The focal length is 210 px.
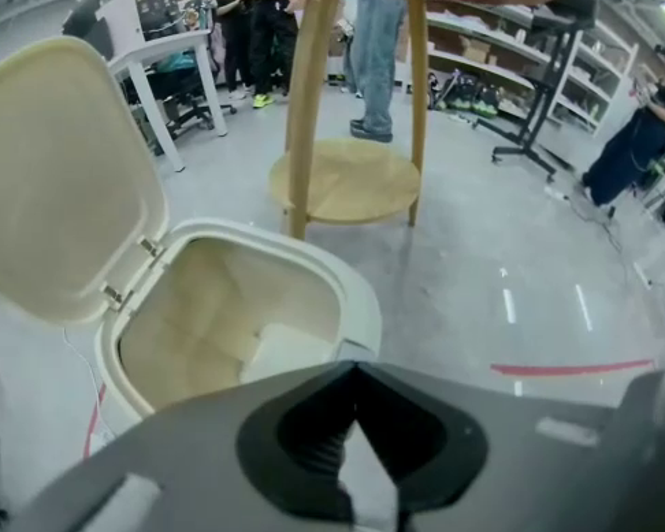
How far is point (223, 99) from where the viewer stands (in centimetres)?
172.3

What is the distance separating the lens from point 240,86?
1.928 m

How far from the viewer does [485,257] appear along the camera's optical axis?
0.622 m

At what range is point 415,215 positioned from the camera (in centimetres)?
67.4

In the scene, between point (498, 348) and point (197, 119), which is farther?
point (197, 119)

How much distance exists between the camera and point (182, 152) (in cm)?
102.8

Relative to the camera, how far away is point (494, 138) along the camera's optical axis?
1.275 m

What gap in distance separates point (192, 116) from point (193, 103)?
124 millimetres

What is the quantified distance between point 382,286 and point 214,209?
68.0cm

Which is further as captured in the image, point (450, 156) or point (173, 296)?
point (450, 156)

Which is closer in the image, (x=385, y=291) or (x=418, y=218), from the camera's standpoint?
(x=385, y=291)

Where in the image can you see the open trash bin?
(360, 313)

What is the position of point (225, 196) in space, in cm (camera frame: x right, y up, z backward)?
(-44.1, 28.2, -77.6)

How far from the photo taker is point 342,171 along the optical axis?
43.3 centimetres

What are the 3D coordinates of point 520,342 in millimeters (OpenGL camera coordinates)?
(555, -235, -457)

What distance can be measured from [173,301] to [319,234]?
509mm

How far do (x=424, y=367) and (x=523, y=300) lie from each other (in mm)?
438

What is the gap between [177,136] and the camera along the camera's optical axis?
1233mm
